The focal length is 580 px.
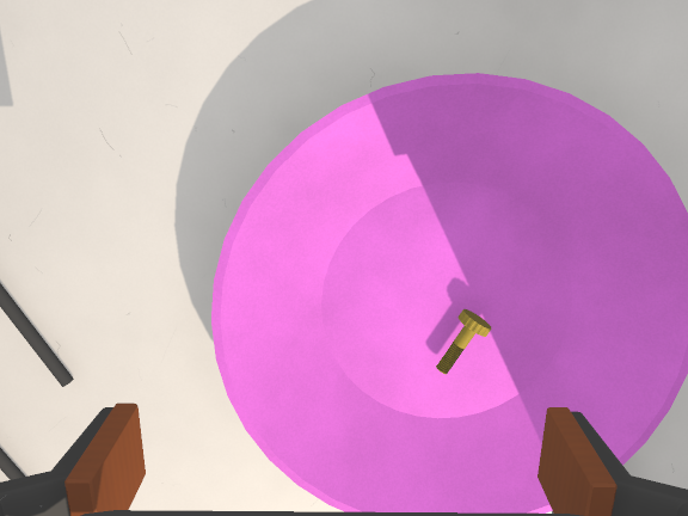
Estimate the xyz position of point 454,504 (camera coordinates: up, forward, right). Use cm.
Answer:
(-9.2, 21.9, 4.1)

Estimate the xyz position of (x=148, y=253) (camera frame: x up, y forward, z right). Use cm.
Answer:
(0.2, 21.4, -7.1)

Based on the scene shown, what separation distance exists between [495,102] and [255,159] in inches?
3.26

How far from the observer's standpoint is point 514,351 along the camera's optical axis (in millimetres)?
219

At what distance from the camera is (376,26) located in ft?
0.63

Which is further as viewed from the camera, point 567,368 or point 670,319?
point 567,368

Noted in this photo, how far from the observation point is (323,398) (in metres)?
0.22

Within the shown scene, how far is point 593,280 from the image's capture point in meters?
0.21

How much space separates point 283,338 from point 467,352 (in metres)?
0.07

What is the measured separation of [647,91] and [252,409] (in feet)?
0.57

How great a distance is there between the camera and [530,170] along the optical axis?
0.20 metres

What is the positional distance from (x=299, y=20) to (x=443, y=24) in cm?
4.8

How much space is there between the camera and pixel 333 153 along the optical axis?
185mm

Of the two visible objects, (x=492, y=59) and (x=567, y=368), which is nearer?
(x=492, y=59)

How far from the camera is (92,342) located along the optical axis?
22.4 cm

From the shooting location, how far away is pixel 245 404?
0.20m
